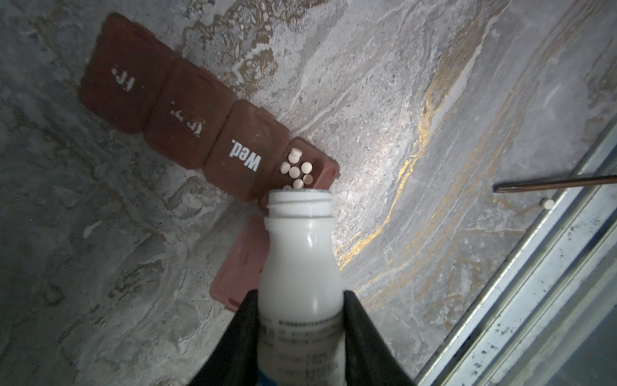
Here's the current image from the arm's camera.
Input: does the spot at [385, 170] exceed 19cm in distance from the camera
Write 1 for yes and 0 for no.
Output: 0
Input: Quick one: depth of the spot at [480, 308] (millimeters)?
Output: 152mm
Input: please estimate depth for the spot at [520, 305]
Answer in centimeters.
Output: 15.3cm
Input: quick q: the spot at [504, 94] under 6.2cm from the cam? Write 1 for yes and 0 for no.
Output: 0
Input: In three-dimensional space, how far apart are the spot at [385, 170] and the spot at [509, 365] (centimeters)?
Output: 17.5cm
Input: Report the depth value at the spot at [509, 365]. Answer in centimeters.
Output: 16.2cm
